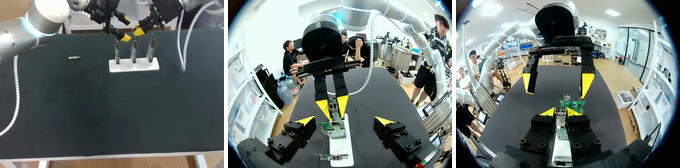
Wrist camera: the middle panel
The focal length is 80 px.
**what depth is the spot at pixel (305, 87) at
Reply in plain English.**
54.5 cm.

**How far from the camera would you say the board at (333, 131) is? Reply in plain English.**
The camera is 19.5 cm from the board at (333, 131).

**Work out which of the module at (335, 118) and the spot at pixel (387, 141) is closer to the camera. Reply in plain English.**
It looks like the spot at pixel (387, 141) is nearer.

**What's farther from the viewpoint: the spot at pixel (348, 36) or the spot at pixel (305, 102)? Reply in plain English.**
The spot at pixel (348, 36) sits farther back.

**Tell me the distance from the viewpoint to the spot at pixel (406, 71). Reply in plain English.**
I'd estimate 145.5 cm.

